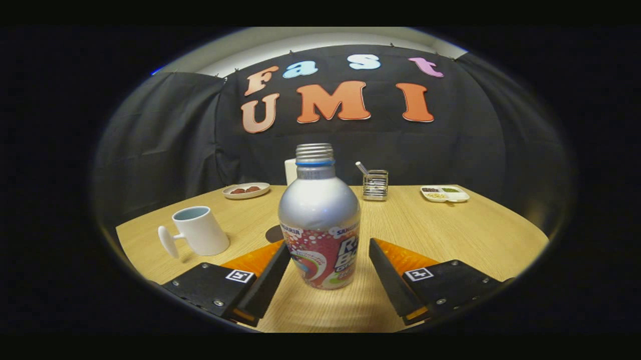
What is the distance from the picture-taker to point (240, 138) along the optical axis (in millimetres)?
878

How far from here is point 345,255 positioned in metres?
0.14

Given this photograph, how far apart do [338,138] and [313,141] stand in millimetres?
126

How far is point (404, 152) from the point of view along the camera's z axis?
2.296 ft

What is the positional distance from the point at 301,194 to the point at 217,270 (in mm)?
89

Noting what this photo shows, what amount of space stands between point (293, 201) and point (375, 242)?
3.47 inches

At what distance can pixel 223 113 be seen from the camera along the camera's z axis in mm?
821

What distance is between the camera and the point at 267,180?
36.62 inches

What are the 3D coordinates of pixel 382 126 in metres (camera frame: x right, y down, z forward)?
(0.266, -0.323, 0.691)

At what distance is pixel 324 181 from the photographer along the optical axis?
126 mm

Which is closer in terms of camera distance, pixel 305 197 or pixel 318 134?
pixel 305 197

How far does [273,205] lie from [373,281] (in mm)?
405

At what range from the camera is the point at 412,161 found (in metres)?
0.70

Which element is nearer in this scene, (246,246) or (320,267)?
(320,267)

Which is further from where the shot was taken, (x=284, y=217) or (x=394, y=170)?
(x=394, y=170)

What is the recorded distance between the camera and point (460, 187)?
575 mm

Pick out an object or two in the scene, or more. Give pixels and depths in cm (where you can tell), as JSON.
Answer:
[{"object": "white cup", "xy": [200, 231], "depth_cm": 20.2}, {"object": "bottle", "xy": [319, 220], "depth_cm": 11.5}, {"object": "small plate", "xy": [246, 190]}, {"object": "wire holder", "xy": [375, 185]}, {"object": "worktop", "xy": [501, 235]}, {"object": "divided dish", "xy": [445, 193], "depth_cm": 45.4}]

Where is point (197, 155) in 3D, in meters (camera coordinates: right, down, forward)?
(-0.813, -0.225, 0.790)
